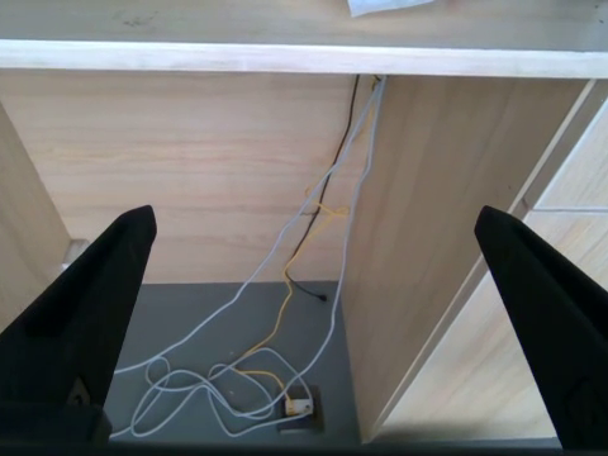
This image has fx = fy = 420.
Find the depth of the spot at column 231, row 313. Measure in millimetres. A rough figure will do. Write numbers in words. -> One thousand two hundred fifty-four millimetres
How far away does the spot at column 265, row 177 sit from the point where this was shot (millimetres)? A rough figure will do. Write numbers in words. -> One thousand twenty-three millimetres
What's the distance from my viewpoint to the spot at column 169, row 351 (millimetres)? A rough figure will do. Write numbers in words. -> One thousand one hundred seventy-three millimetres
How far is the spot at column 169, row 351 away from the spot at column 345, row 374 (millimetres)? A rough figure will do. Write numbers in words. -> Four hundred ninety-two millimetres
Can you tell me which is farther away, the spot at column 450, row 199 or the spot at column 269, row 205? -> The spot at column 269, row 205
